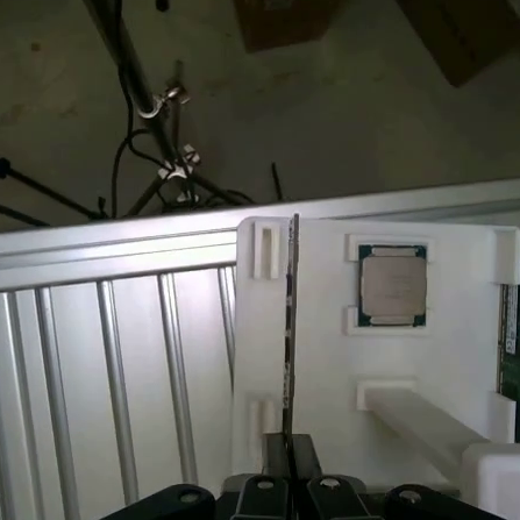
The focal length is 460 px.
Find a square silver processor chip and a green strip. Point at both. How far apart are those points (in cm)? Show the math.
Square silver processor chip: at (393, 284), depth ≈ 28.8 cm
Green strip: at (511, 329), depth ≈ 29.6 cm
Offset in the image plane ≈ 8.5 cm
Depth offset = 29.6 - 28.8 = 0.8 cm
Total distance = √(offset in the image plane² + depth offset²) = √(8.5² + 0.8²) = 8.5 cm
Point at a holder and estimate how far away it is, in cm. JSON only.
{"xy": [325, 389], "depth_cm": 29.7}
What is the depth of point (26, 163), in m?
1.109
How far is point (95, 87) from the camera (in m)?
1.124
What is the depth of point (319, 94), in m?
1.166
